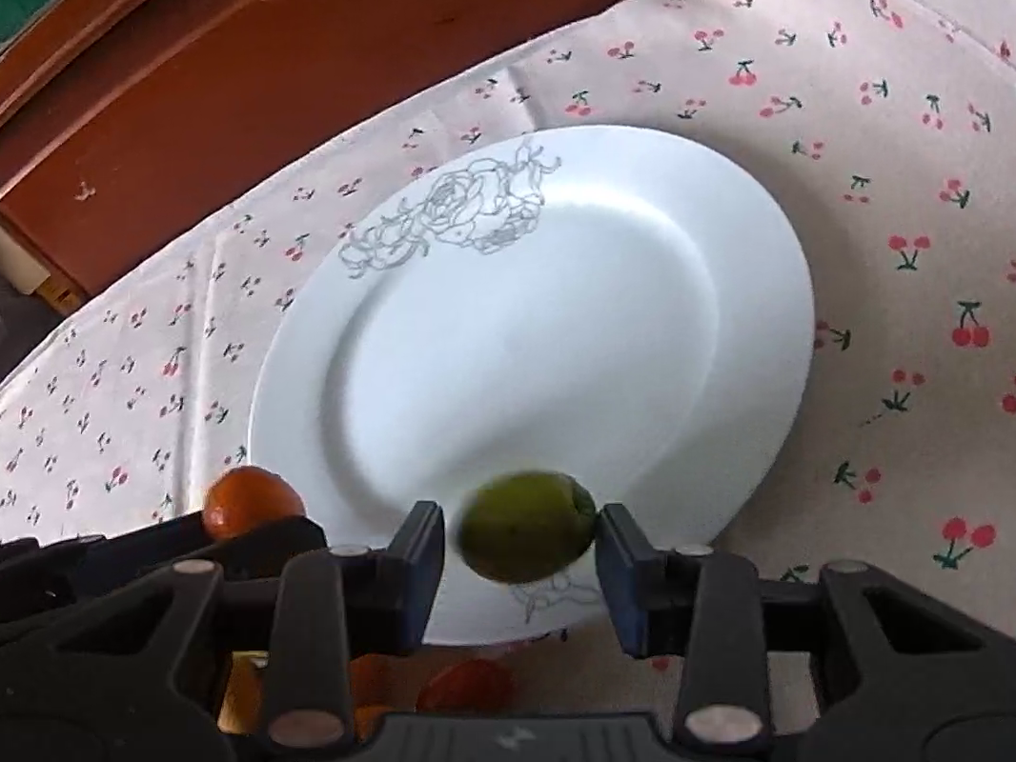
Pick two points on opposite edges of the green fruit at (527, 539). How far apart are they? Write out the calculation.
Physical span: about 2.4 cm
Endpoints: (527, 471), (527, 584)
Span in pixels = 584 - 471 = 113 px
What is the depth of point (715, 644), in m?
0.072
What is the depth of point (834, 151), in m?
0.241
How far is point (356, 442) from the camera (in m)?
0.248
